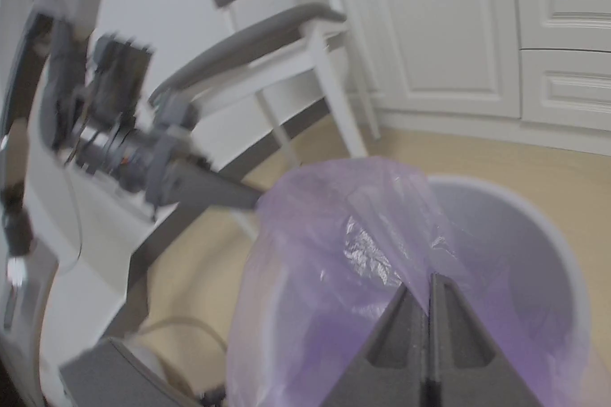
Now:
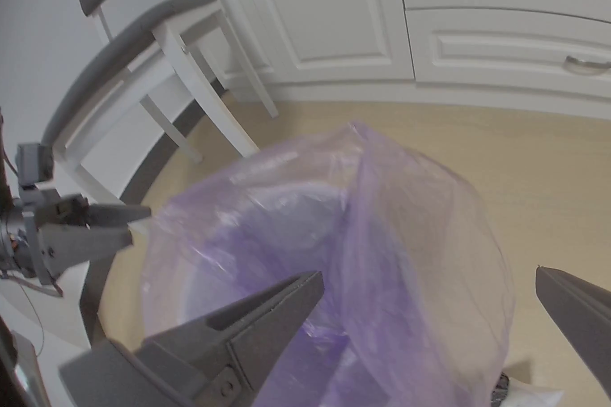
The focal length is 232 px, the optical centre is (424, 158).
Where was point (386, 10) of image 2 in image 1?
[502, 49]
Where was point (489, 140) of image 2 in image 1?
[592, 184]
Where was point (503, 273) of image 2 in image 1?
[600, 320]
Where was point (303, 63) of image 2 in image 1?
[413, 92]
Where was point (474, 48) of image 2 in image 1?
[583, 90]
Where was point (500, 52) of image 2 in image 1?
[608, 96]
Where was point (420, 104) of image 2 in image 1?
[522, 144]
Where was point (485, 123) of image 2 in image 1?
[588, 168]
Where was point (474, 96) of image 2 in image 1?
[578, 140]
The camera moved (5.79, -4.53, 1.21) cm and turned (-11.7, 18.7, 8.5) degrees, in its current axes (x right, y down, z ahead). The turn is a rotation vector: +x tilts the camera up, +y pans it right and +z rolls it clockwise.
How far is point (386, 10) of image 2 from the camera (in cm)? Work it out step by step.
Same point in image 1: (502, 49)
Lens distortion: too large to triangulate
Estimated depth ≈ 43.5 cm
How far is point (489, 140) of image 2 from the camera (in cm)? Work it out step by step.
Same point in image 1: (592, 184)
Lens distortion: too large to triangulate
Estimated depth ≈ 53.0 cm
